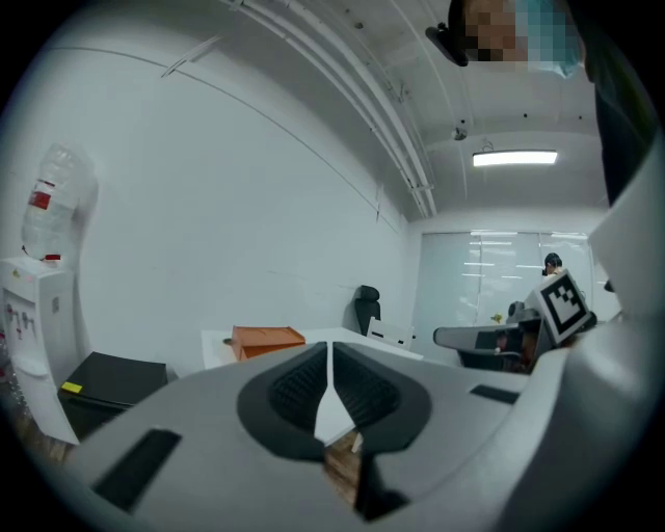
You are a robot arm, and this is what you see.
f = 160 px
What's the 3D distance the surface at (208,251) to the surface at (330,314)?
A) 206 cm B) 112 cm
B
Tell me the distance from the viewpoint to the surface at (337,187).
A) 146 cm B) 244 cm C) 408 cm
A
Can you tell me which is farther away, the surface at (334,293) or the surface at (249,336)?
A) the surface at (249,336) B) the surface at (334,293)
B
what's the real distance the surface at (249,336) to the surface at (337,187)
A) 145 cm B) 82 cm
A
So how far away from us is the surface at (406,343) in this picture?
A) 103 cm B) 189 cm C) 346 cm D) 56 cm
A
